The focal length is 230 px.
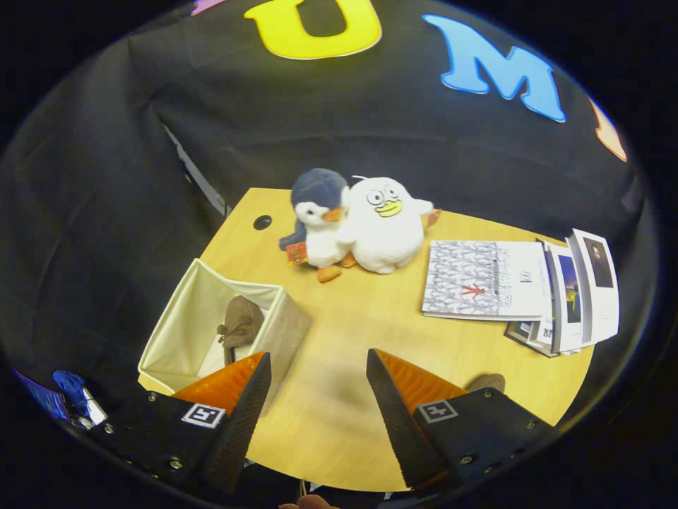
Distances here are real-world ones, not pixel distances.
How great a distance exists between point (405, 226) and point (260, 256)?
1.172 feet

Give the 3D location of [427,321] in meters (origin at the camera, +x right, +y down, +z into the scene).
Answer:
(0.171, 0.142, 0.402)

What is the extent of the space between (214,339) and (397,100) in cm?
75.1

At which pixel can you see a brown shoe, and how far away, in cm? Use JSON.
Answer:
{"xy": [239, 325], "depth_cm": 41.6}

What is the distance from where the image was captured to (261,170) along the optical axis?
713 mm

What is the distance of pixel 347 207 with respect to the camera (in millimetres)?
369

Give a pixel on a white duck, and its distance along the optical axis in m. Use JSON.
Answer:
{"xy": [383, 223], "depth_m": 0.380}

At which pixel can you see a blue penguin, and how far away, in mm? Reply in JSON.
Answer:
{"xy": [318, 216], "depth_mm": 359}

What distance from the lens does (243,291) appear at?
1.143ft

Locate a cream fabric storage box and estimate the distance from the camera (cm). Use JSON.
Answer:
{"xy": [282, 325], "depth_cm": 31.3}

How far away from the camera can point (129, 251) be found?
607 millimetres

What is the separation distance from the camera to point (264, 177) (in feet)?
2.423

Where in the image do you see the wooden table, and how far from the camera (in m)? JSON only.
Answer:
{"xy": [353, 319], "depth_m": 0.429}

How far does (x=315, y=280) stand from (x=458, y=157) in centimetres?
48.9

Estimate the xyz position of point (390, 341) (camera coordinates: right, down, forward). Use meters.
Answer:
(0.098, 0.180, 0.392)

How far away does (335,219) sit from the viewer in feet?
1.201

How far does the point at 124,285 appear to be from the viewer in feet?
1.990

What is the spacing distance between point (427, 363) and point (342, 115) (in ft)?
2.157

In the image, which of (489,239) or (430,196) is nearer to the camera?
(489,239)

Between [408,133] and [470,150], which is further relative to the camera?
[408,133]

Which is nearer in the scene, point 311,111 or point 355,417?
point 355,417

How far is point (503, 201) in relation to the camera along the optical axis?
0.503 m
